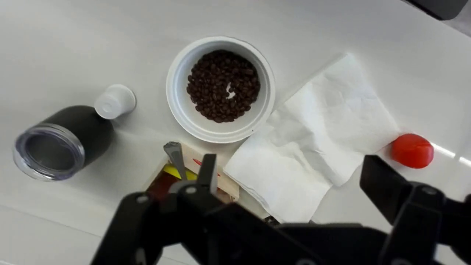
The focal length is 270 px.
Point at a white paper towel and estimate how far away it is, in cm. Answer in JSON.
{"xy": [331, 126], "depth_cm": 45.2}
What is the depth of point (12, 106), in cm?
44.8
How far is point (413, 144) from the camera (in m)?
0.432
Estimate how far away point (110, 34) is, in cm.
40.8
